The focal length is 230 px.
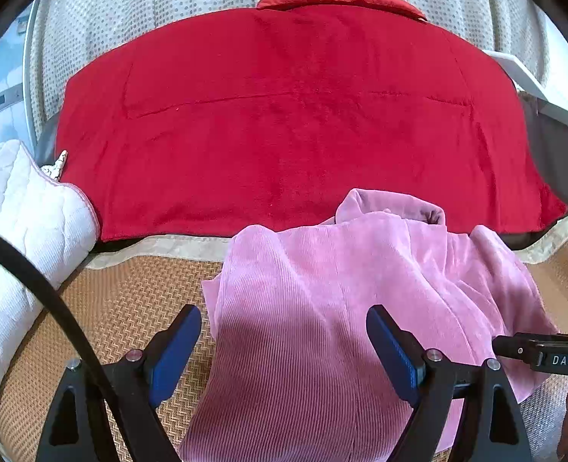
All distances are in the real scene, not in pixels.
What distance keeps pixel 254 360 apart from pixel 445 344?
0.15 metres

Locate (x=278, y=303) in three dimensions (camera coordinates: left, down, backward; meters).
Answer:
(0.005, 0.065, -0.203)

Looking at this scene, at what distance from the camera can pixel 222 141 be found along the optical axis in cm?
37.7

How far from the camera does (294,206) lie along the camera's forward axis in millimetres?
369

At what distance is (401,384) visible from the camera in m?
0.07

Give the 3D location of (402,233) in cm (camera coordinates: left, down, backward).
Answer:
(-13.8, 0.1, -24.7)

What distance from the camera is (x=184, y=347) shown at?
0.283 feet

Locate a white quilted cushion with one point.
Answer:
[19,225]

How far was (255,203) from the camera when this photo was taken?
370 millimetres

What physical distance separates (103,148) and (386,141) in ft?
1.93

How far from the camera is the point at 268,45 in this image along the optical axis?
37.5 centimetres

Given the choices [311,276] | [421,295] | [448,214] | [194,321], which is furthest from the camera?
[448,214]

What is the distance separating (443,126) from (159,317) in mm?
566

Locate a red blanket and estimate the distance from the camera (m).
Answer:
(283, 115), 0.379 m

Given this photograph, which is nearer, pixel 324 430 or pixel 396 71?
pixel 324 430

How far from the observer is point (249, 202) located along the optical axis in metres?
0.37

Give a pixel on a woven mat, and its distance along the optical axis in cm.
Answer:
(130, 298), 22.9 cm

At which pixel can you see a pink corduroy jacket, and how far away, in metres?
(321,305), 0.197 metres

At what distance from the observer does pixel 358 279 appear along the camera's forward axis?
218 millimetres

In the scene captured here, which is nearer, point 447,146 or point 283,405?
point 283,405

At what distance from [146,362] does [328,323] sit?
14.9cm
